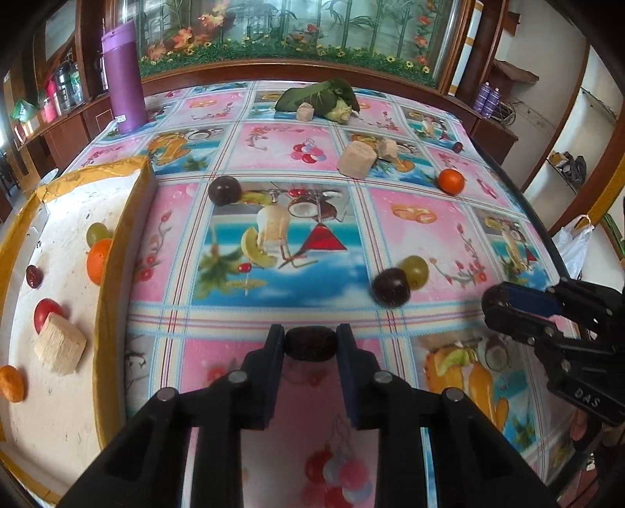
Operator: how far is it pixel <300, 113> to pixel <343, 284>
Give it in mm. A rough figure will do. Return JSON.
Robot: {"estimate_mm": 277}
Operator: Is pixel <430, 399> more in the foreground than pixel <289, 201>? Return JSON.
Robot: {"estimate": true}
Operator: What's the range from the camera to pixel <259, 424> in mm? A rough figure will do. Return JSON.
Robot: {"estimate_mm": 64}
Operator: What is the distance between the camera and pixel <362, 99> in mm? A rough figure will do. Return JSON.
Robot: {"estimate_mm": 375}
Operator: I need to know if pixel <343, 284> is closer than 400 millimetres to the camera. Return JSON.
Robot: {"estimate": true}
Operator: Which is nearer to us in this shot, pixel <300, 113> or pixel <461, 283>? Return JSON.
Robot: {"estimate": "pixel <461, 283>"}
